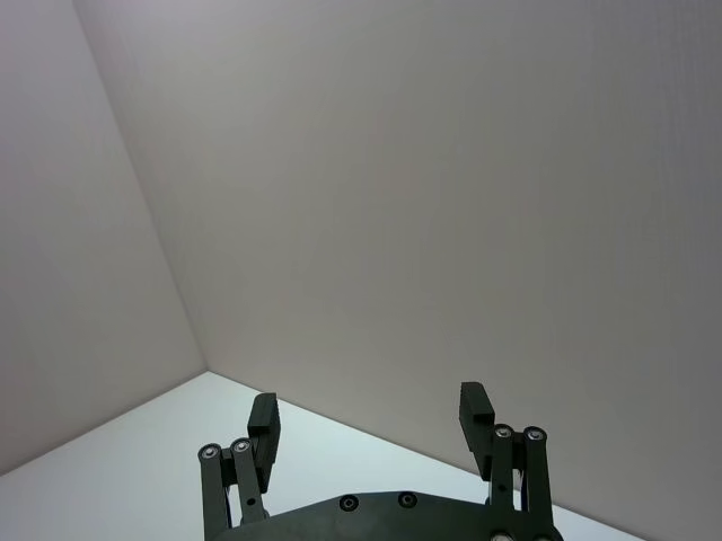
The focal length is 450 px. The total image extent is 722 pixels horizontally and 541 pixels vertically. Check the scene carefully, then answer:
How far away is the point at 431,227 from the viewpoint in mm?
399

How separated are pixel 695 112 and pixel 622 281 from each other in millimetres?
109

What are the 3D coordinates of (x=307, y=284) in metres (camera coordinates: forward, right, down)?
(0.559, -0.064, 0.017)

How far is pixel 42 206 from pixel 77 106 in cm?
16.8

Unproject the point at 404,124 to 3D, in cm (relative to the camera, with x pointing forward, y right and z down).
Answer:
(38.0, 3.9, -12.6)

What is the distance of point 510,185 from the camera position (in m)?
0.330

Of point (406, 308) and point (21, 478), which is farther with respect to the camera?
point (21, 478)

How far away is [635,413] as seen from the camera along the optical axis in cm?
31.9

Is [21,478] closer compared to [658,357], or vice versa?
[658,357]

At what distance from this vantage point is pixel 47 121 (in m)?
0.672

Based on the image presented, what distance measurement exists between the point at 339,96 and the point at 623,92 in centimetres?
24.2

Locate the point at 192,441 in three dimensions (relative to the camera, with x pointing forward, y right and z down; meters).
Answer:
(0.634, -0.238, 0.244)

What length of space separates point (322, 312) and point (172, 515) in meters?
0.287

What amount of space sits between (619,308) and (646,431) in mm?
96

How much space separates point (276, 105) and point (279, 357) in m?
0.370

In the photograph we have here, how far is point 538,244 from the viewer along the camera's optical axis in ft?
1.082

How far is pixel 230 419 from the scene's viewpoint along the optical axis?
662 millimetres

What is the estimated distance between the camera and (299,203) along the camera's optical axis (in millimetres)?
511

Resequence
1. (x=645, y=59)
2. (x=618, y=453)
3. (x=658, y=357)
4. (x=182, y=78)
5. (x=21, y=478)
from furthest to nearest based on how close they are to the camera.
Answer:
(x=21, y=478), (x=182, y=78), (x=618, y=453), (x=658, y=357), (x=645, y=59)

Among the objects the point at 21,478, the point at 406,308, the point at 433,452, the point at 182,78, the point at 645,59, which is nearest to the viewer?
the point at 645,59

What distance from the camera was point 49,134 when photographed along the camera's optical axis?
2.216 ft

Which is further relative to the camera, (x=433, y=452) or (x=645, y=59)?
(x=433, y=452)

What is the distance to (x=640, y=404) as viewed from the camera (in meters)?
0.314
